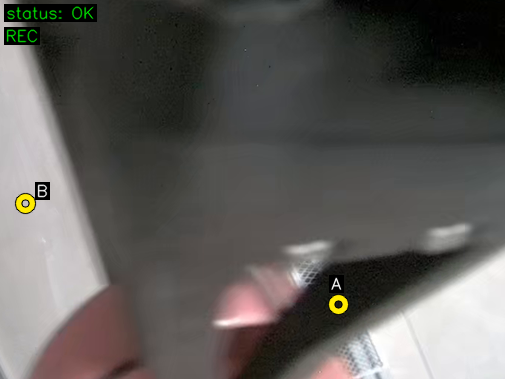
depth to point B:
584 mm
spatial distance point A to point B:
583 mm
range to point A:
83 mm
